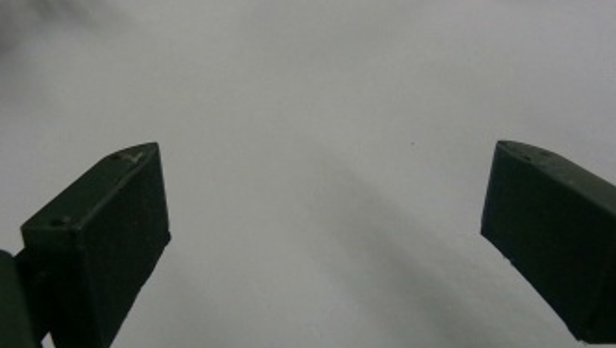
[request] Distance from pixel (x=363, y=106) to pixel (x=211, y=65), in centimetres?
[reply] 10.1
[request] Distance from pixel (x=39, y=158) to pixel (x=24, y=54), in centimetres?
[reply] 12.0
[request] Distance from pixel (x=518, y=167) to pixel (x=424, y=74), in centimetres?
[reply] 11.7
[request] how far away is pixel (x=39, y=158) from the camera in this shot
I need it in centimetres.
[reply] 23.8
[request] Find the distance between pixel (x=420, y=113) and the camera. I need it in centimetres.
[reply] 18.6
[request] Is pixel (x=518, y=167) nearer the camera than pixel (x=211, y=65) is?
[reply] yes
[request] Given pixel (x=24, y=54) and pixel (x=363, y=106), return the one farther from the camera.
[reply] pixel (x=24, y=54)
